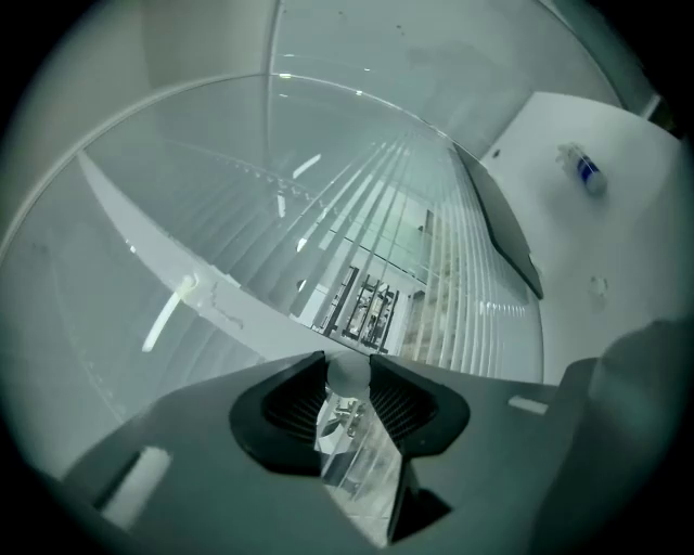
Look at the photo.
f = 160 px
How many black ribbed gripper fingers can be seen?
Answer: There are two black ribbed gripper fingers.
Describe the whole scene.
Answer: A fisheye camera looks past a gripper that has a round white object at its fingertips. Beyond it is a large, glossy curved surface with pale stripes that look like window blinds. A white surface off to the right has a small white and blue item on it.
Looking at this photo, is the point at column 311, row 337 or the point at column 450, row 359 farther from where the picture was taken?
Answer: I think the point at column 450, row 359.
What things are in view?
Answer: In view are a gripper, a round white object between its fingers, a big glossy curved surface, pale slat-like stripes, and a small white and blue item on a white surface.
